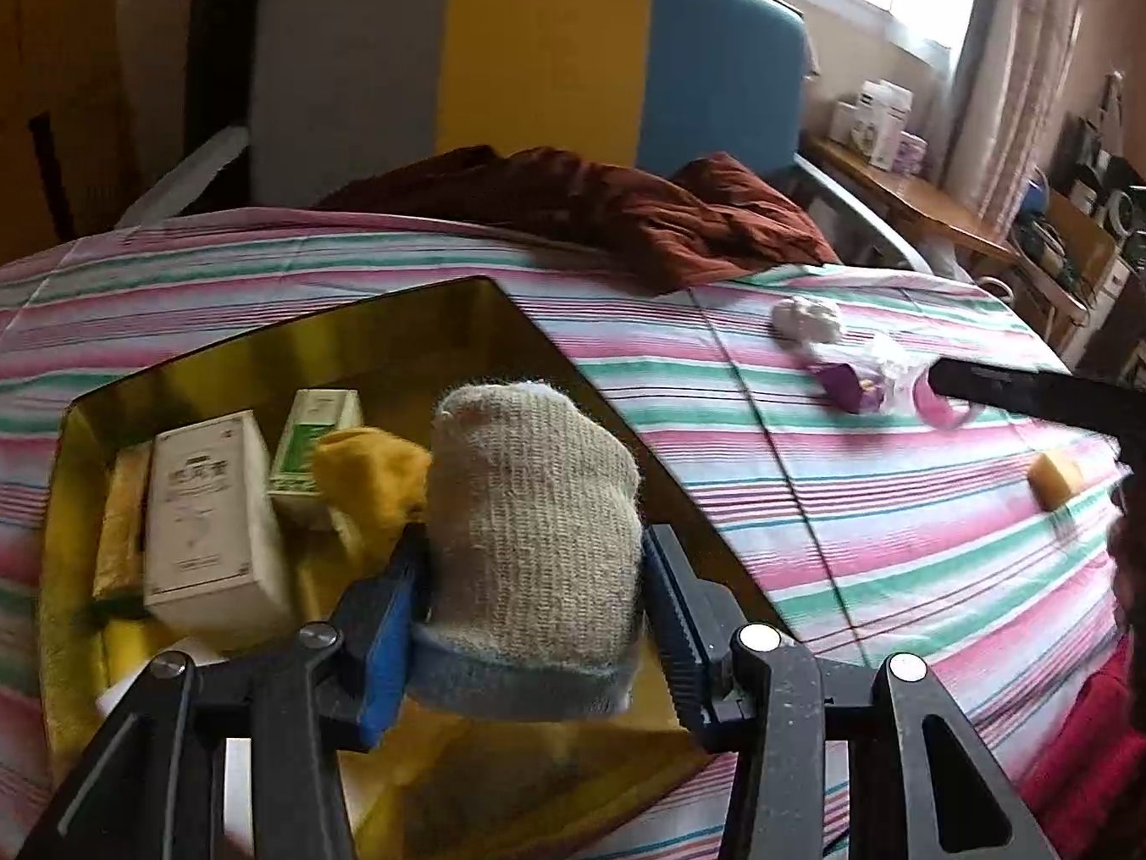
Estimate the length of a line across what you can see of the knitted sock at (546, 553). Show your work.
Actual size: about 4.6 cm
Edge pixels: (429, 543), (640, 562)
Apparent size = sqrt((640 - 429)^2 + (562 - 543)^2) = 212 px
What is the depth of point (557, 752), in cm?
17.4
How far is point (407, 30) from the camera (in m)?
0.745
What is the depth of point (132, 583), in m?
0.177
